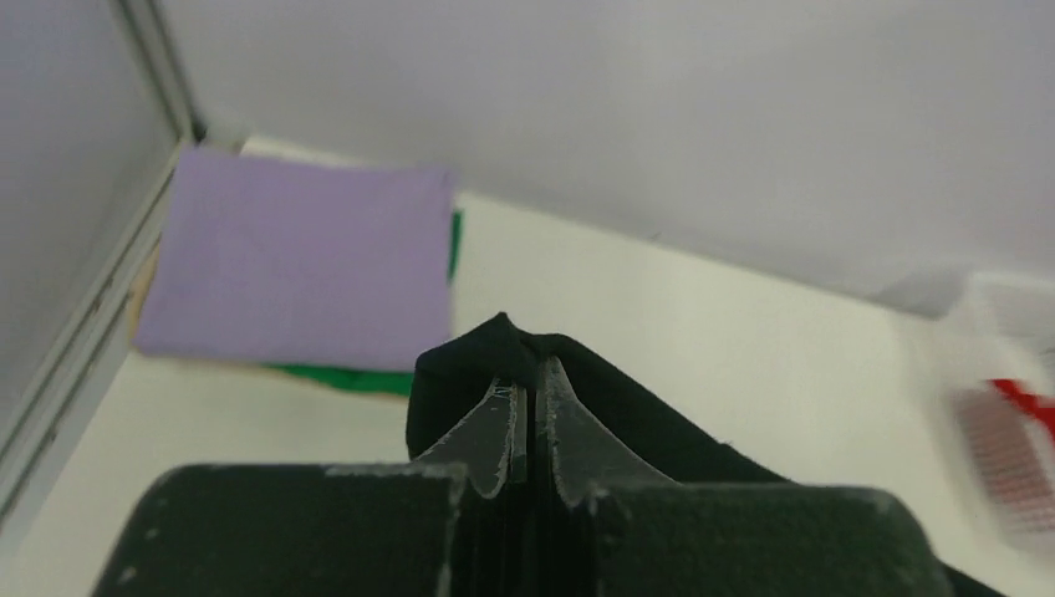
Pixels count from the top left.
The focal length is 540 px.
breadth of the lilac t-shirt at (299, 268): 24 cm
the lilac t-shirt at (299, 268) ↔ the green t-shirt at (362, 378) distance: 11 cm
